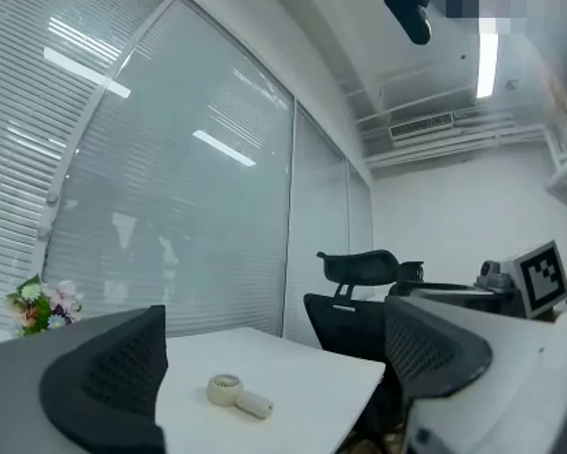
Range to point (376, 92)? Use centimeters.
roughly 234.1 cm

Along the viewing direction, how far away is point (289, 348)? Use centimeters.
roughly 70.2 cm

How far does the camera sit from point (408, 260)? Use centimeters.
roughly 283.2 cm

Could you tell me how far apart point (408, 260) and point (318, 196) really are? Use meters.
roughly 2.103 m

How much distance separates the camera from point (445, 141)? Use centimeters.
roughly 232.0 cm

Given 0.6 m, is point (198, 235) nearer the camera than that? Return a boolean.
false

